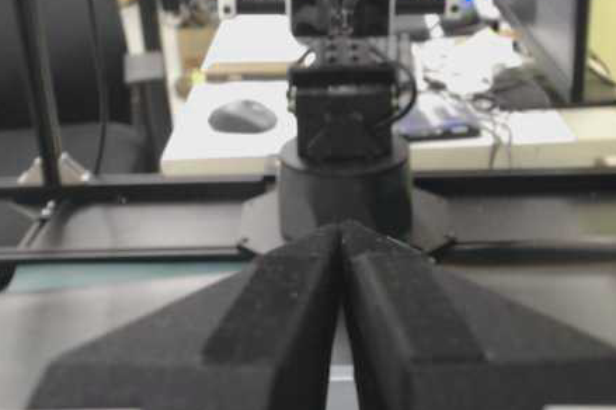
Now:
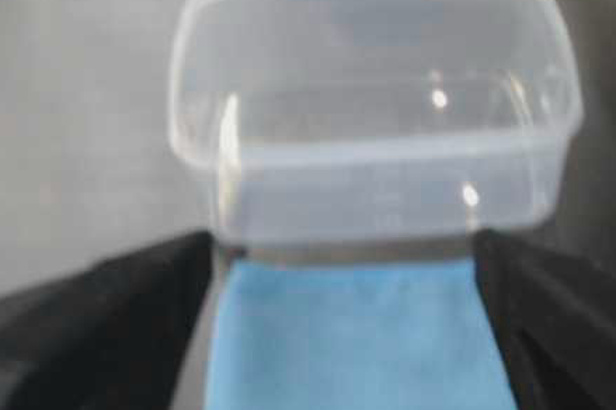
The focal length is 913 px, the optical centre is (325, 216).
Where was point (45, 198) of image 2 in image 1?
out of view
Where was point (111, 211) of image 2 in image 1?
out of view
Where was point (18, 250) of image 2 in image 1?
out of view
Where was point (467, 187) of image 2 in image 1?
out of view
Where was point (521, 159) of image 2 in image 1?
out of view
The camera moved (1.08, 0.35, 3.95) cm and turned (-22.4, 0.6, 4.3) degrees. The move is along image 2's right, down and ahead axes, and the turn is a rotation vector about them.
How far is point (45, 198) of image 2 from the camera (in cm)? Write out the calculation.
Same point in image 1: out of view, so can't triangulate
Estimated depth ≈ 42.0 cm
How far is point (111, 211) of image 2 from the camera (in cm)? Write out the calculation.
Same point in image 1: out of view, so can't triangulate
Estimated depth ≈ 41.4 cm
